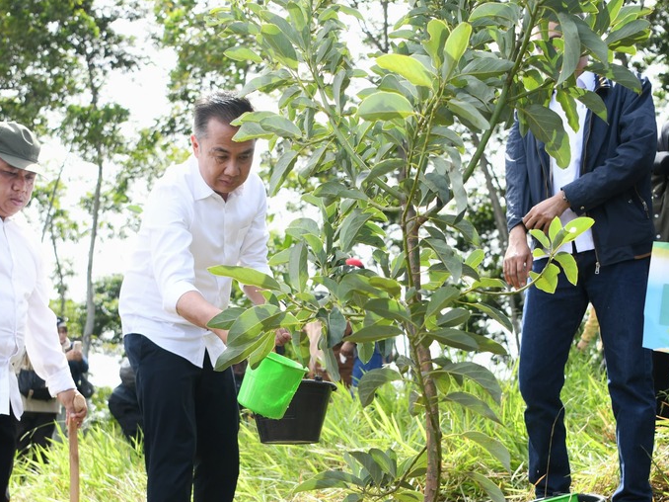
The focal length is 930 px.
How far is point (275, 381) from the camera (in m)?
2.947
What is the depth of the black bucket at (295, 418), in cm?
330.7
